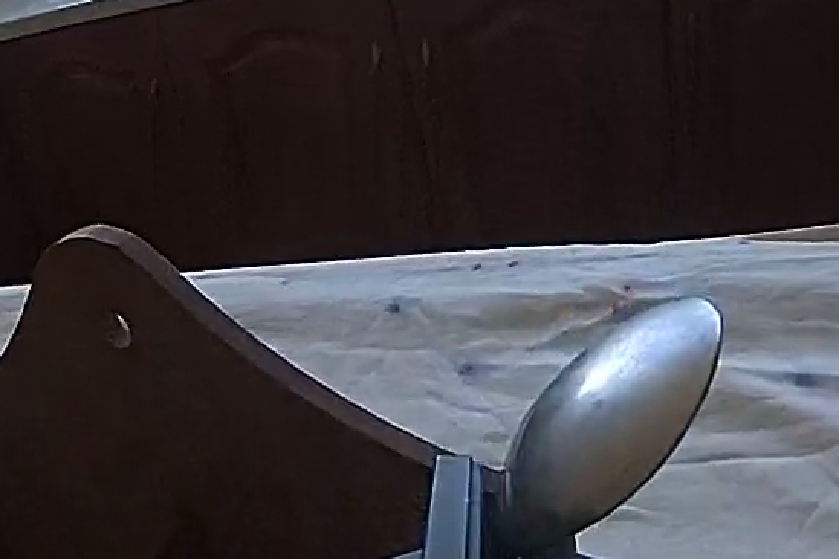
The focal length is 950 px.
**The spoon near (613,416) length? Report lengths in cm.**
approximately 3.6 centimetres

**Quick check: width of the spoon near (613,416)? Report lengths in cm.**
approximately 1.6 centimetres

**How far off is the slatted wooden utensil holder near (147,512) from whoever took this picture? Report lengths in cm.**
approximately 15.3 centimetres

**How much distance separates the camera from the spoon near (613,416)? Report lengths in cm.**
approximately 10.2 centimetres

